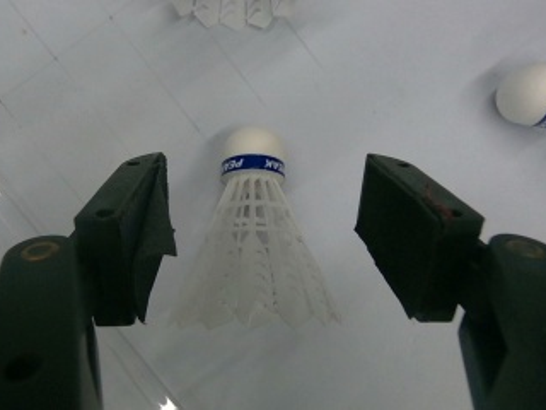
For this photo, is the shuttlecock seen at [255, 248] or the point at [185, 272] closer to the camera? The shuttlecock seen at [255, 248].
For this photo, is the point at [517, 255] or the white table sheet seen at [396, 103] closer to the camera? The point at [517, 255].
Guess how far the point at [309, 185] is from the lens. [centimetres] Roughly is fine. 17 centimetres.
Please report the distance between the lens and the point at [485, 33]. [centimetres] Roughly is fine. 18 centimetres.
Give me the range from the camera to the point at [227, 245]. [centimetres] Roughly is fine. 13 centimetres.
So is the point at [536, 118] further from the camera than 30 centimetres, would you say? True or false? False.
